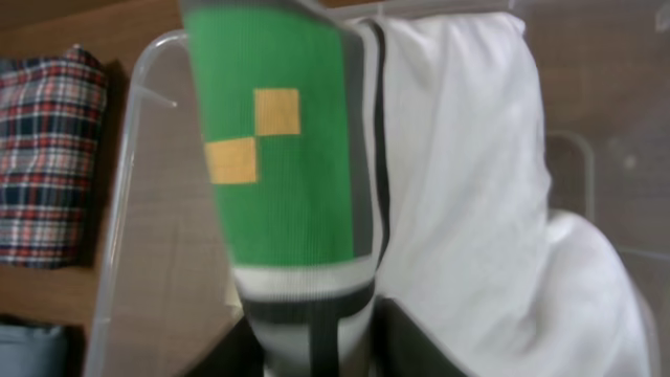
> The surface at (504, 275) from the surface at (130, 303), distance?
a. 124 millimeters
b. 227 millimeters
b.
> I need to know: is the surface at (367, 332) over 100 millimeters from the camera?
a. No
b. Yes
a.
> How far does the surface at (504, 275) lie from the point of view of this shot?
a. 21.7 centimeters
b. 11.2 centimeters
a.
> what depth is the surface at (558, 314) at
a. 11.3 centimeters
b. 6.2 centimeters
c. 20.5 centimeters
c.
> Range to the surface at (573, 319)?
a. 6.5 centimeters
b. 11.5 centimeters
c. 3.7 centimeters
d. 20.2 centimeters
d.
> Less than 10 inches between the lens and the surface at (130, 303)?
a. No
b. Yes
b.
